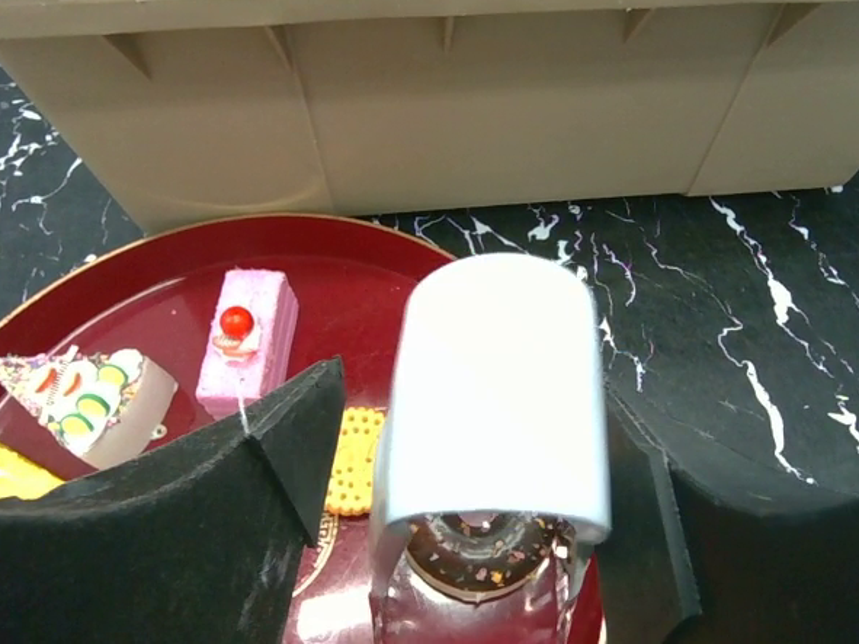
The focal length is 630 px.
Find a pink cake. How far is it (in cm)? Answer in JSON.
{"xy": [244, 364], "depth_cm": 27.2}
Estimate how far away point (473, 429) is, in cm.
11.0
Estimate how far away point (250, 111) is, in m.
0.265
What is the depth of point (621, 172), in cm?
34.0
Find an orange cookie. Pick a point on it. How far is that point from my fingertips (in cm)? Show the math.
Where the fingertips would meet: pixel (454, 376), depth ≈ 14.9 cm
Orange cookie: pixel (348, 499), depth ≈ 26.8 cm
Forward = object depth - fingertip depth = 26.8 - 14.9 = 11.9 cm
Right of the fingertips ≈ -5.2 cm
Down from the fingertips ≈ 6.7 cm
Straight-line distance = √(forward² + right² + down²) = √(11.9² + (-5.2)² + 6.7²) = 14.6 cm
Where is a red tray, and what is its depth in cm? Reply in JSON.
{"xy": [134, 301], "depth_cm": 32.0}
